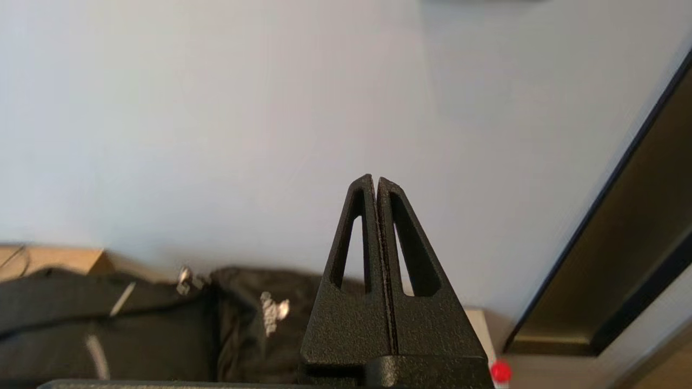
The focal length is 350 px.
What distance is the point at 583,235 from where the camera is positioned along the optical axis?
2.371 ft

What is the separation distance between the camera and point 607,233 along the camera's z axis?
2.392 ft

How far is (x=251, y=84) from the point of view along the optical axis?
53.9cm

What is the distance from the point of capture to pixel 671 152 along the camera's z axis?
1.957ft

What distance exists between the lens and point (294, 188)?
0.671 meters

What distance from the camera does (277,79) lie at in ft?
1.748

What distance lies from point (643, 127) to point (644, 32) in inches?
6.46

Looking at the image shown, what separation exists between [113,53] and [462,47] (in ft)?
1.666

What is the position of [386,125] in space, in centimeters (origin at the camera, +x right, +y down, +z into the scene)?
(6.6, -12.3, 57.8)

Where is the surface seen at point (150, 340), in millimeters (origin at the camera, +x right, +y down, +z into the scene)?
(-331, 239, 594)

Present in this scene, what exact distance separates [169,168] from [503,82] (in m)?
0.588

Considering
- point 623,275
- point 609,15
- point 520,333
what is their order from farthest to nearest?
point 520,333 > point 623,275 > point 609,15

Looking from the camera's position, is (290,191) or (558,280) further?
(558,280)

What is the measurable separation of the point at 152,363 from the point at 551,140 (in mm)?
751

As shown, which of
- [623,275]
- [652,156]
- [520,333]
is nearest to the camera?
[652,156]

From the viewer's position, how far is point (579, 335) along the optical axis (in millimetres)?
1019

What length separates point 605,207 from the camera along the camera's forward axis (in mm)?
684

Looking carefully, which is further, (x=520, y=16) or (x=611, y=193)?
(x=611, y=193)

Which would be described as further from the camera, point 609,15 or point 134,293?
point 134,293

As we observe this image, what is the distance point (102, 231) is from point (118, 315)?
10.20 inches

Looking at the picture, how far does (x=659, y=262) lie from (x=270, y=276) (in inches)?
34.71

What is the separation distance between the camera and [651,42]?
0.479 metres

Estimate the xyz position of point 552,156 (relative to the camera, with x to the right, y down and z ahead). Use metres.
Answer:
(0.358, -0.075, 0.607)
